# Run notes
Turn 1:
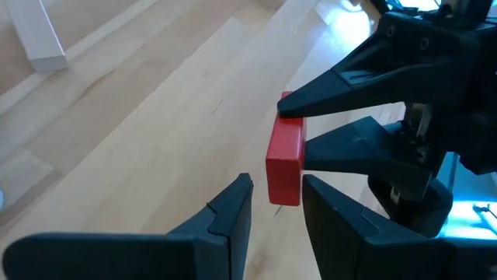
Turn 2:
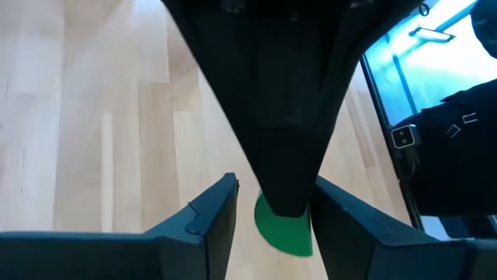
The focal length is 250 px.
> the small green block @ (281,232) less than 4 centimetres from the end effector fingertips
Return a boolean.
true
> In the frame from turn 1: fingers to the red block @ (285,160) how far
Approximately 1.2 centimetres.
